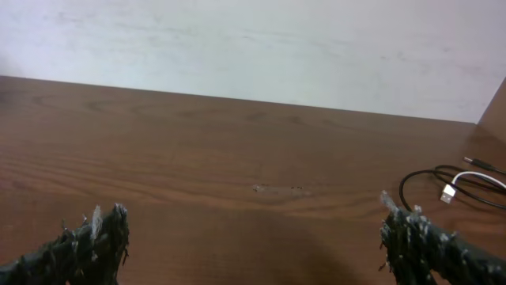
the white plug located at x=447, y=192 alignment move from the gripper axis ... right: 11.4 inches, then down: 6.1 inches
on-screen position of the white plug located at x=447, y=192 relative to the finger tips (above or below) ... above
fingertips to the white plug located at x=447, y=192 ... 16.1 inches
